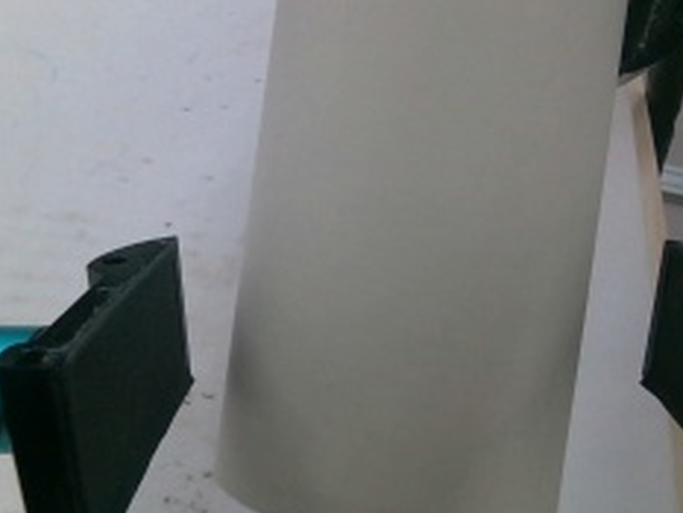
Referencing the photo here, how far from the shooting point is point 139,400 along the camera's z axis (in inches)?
3.48

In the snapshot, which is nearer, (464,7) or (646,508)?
(464,7)

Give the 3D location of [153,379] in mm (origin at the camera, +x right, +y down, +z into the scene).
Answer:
(-27, 18, 93)

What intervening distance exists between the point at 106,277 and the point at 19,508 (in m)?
0.139

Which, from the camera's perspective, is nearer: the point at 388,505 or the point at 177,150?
the point at 388,505

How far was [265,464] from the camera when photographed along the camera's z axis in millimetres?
81

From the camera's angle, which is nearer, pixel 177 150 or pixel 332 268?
pixel 332 268

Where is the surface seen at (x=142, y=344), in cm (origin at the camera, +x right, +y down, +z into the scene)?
(-2.8, 1.2, 8.9)

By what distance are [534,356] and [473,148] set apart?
0.088ft

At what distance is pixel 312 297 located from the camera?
0.250 feet

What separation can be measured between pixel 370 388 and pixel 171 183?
233 millimetres

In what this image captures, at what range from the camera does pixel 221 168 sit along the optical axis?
0.295m

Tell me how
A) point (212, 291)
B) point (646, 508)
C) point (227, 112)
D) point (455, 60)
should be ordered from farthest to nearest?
point (227, 112) → point (212, 291) → point (646, 508) → point (455, 60)

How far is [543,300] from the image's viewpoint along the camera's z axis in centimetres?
7.7

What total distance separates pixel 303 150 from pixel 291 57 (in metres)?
0.014

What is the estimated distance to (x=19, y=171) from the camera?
29.5 centimetres

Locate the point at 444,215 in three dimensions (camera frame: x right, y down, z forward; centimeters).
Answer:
(1.2, -0.5, 7.3)

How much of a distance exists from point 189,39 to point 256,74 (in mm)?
55

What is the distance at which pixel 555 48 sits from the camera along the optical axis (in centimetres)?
7.5

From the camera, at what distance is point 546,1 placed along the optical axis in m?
0.074

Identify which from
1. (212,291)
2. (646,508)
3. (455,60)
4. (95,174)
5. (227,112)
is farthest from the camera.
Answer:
(227,112)

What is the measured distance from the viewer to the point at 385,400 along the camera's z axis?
75 mm
